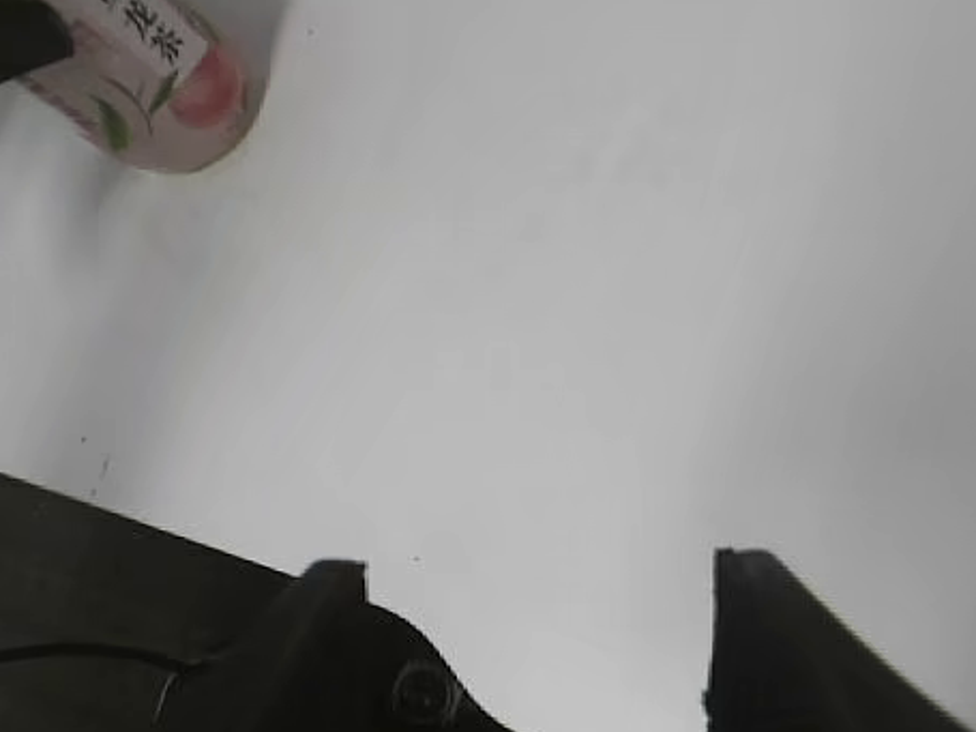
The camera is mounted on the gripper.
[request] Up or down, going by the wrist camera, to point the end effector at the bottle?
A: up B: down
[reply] A: up
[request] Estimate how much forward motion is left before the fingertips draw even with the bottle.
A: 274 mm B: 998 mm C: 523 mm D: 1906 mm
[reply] A: 274 mm
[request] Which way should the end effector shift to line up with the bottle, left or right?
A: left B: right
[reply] A: left
